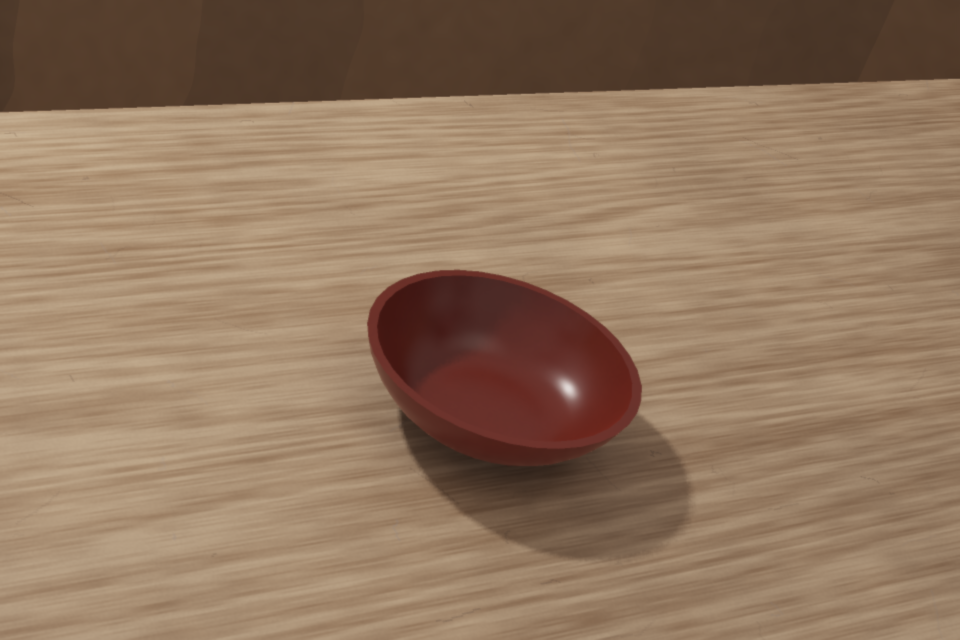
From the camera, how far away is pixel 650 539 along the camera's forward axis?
0.600 m

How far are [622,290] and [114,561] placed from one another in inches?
9.32

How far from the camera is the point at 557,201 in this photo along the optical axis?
0.742m

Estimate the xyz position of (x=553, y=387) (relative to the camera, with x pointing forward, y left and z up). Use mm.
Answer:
(638, -23, -21)

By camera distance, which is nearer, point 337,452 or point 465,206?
point 337,452

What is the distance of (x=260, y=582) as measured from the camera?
1.768 ft

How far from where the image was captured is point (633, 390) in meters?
0.616

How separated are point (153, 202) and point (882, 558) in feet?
0.836

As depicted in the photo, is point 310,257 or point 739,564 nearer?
point 739,564

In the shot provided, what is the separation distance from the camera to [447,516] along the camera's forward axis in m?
0.582

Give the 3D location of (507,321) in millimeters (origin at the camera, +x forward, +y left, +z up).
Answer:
(646, -9, 0)

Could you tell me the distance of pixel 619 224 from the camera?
2.432 ft

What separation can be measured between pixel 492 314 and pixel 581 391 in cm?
3.8

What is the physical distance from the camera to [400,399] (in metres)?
0.588

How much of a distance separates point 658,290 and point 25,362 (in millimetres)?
229

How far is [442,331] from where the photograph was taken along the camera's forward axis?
639 millimetres

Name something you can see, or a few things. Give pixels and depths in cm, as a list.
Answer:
- bowl (501, 367): 64.1 cm

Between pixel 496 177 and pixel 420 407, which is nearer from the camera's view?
pixel 420 407
